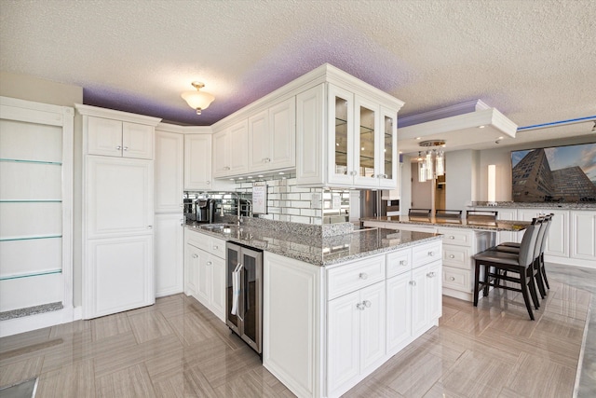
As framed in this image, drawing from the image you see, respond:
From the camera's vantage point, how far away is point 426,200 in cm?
808

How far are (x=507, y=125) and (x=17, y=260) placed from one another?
5.74 m

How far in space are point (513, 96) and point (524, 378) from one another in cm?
294

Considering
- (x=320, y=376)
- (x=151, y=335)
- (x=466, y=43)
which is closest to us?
(x=320, y=376)

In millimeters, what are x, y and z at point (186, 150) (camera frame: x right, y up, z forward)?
(-1491, 649, 3648)

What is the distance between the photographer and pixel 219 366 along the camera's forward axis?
2.04 m

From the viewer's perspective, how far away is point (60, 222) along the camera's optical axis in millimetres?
2893

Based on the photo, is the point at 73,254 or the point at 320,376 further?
the point at 73,254

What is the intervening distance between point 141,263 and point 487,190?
7.23m

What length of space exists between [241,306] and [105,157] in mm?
2184

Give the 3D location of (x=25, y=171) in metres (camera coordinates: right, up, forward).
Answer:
(-2.72, 0.27, 2.72)

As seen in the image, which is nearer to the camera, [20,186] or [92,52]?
[92,52]

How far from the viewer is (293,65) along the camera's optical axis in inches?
96.0

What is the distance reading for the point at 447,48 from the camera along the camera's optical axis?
218 centimetres

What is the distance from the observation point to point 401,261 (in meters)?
2.09

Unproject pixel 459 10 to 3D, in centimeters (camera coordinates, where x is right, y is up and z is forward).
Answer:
(103, 120, 174)

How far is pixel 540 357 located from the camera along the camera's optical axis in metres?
2.13

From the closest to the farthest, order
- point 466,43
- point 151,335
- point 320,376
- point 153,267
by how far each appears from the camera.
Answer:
point 320,376, point 466,43, point 151,335, point 153,267

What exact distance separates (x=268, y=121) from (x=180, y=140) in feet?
5.24

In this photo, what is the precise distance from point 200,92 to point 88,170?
142cm

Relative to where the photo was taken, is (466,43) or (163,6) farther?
(466,43)

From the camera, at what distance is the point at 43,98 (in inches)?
107

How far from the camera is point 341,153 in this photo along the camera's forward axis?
224 cm
